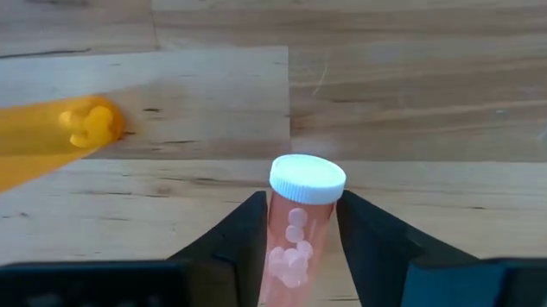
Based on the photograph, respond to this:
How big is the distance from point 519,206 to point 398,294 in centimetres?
7.9

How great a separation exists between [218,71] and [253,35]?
0.019 metres

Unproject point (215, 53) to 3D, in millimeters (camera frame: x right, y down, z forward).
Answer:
(-21, -37, 104)

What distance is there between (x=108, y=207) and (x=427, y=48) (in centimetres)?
15.1

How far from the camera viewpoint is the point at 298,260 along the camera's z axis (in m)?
0.103

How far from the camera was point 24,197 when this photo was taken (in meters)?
0.141

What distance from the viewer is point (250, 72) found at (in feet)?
0.342

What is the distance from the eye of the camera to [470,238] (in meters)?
0.112

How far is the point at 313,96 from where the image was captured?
10.3 cm

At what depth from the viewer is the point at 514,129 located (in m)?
0.097

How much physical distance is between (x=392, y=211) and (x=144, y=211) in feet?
0.365

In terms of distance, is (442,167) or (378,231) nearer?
(378,231)

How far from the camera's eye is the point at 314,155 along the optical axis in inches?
4.35

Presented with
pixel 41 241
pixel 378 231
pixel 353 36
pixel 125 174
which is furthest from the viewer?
pixel 41 241

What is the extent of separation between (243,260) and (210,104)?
0.067 metres

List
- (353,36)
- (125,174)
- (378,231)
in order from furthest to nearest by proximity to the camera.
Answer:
(125,174) → (353,36) → (378,231)

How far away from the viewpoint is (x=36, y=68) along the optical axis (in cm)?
11.7

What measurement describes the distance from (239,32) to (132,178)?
80 millimetres

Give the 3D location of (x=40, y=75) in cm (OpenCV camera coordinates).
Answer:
(-9.7, -3.3, 11.8)

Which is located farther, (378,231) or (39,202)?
(39,202)

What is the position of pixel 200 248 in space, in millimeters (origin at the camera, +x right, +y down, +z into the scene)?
(-16, 21, 63)

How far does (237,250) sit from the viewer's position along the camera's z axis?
0.062 metres

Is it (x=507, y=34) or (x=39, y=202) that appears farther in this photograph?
(x=39, y=202)
